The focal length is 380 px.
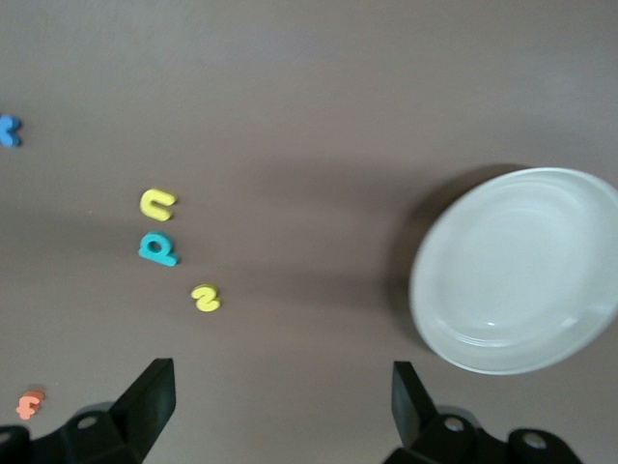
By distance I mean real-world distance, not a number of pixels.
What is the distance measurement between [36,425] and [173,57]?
0.39m

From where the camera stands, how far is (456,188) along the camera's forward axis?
319mm

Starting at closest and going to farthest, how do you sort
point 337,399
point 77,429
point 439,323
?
1. point 77,429
2. point 439,323
3. point 337,399

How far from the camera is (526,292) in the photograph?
0.35m

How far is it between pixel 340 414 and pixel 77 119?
0.37 meters

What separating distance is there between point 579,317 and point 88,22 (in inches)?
19.05

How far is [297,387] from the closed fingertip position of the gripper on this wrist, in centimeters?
23.7

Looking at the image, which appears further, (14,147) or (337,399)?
(337,399)

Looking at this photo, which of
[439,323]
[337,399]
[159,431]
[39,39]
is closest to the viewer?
[159,431]

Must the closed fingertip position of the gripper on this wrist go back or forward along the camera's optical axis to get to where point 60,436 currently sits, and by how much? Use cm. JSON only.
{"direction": "back", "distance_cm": 6.2}

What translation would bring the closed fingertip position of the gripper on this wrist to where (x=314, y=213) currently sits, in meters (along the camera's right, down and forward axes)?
(0.013, -0.077, 0.157)

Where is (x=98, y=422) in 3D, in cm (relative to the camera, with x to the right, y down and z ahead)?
(-6.1, 5.4, 10.6)

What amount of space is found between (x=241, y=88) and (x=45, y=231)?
0.678 ft

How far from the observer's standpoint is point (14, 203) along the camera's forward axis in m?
0.31

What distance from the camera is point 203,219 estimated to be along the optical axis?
1.044ft

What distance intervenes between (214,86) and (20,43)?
0.459 feet

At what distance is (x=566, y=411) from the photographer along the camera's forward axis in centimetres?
40.5

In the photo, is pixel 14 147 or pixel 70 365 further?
pixel 70 365

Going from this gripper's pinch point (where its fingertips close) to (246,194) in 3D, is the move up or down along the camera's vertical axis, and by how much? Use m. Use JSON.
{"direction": "up", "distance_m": 0.092}

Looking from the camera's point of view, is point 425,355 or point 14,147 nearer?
point 14,147

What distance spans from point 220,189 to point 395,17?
0.19 meters

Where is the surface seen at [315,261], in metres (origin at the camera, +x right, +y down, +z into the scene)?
(0.003, 0.025, 0.335)

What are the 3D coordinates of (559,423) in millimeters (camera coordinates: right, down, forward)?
(275, 211, 411)

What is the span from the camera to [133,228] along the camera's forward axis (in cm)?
31.8

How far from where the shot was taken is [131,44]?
0.27 m

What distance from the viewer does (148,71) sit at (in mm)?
279

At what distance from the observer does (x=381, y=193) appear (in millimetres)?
317
